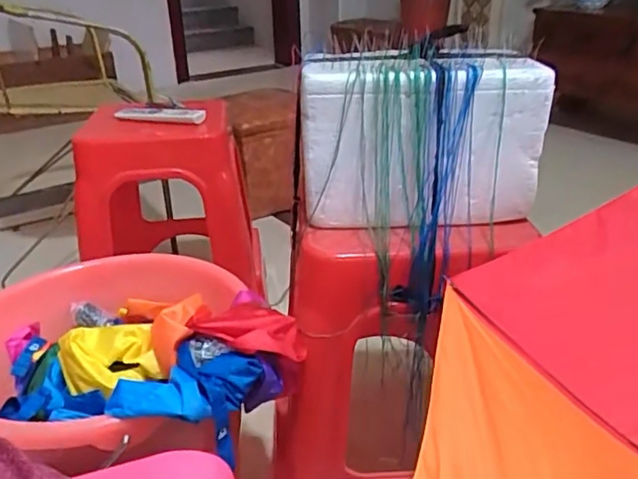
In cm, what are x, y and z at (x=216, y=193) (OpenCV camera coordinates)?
(-20.9, -9.4, 115.9)

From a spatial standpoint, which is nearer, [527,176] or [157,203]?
[527,176]

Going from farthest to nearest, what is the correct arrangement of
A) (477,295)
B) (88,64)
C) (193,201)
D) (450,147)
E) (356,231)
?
(88,64)
(193,201)
(356,231)
(450,147)
(477,295)

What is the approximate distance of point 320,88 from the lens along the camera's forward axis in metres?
0.61

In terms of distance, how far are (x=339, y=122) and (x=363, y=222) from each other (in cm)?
12.7

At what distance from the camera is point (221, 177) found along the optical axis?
3.578ft

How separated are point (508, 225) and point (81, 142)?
2.638 ft

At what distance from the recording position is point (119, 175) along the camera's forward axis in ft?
3.57

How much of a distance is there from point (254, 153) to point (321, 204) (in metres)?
1.05

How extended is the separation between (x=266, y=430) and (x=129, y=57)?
2.10 m

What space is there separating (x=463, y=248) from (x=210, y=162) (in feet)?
1.90

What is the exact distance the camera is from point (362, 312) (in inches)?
25.90

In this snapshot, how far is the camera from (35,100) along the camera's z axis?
135.8 centimetres

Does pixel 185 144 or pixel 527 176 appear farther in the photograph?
pixel 185 144

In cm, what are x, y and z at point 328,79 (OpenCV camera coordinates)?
(1.0, -17.2, 61.5)

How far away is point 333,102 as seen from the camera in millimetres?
612

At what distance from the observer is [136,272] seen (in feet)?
2.88

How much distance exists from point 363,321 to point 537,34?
2.05 metres

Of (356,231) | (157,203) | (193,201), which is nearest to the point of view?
(356,231)

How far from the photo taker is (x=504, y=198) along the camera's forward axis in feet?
2.16

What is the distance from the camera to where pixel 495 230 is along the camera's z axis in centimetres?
67.3

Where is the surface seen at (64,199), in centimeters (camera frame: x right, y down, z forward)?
(-85.1, -13.3, 190.9)

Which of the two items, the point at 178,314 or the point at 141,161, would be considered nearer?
the point at 178,314
